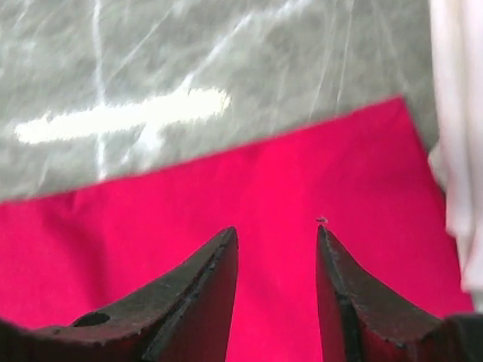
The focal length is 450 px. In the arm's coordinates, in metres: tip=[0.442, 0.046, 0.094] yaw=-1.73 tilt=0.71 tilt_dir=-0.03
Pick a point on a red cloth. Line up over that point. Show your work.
Red cloth: at (39, 261)
Spot straight below the gripper: (299, 195)
Offset right in the picture ≈ -0.146 m
Offset up in the picture ≈ -0.040 m
Picture right, in the arm's axes = (cos(yaw), sin(yaw)) = (cos(-1.73), sin(-1.73)) = (-0.159, -0.987)
Picture up, in the arm's axes = (-sin(yaw), cos(yaw)) = (0.987, -0.159)
Move = offset right · picture right + offset up · picture up = -0.146 · (-0.159, -0.987) + (-0.040) · (0.987, -0.159) = (-0.016, 0.150) m
Goal = tip + move = (0.442, 0.046) + (-0.016, 0.150) = (0.426, 0.196) m
Length of the move = √((-0.016)² + 0.150²) = 0.151 m
Already lined up (within 0.02 m)? 0.151 ≥ 0.02, so no
